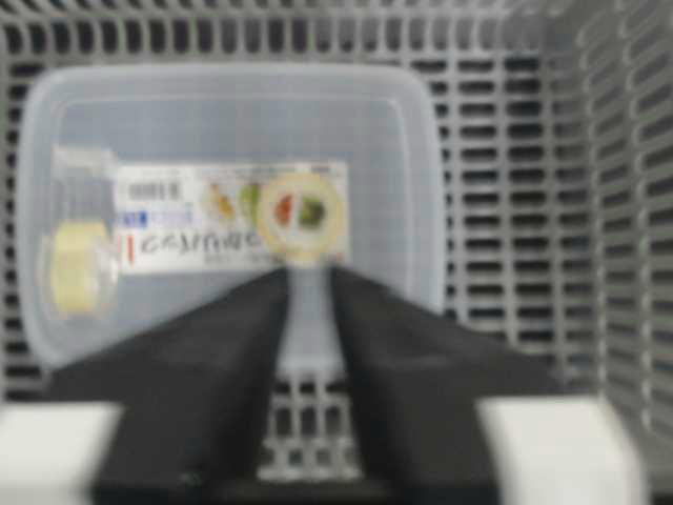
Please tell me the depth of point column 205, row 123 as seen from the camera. About 13.0 inches from the camera.
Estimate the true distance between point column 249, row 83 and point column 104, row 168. About 3.3 inches.
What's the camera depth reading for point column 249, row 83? Looks like 13.1 inches.
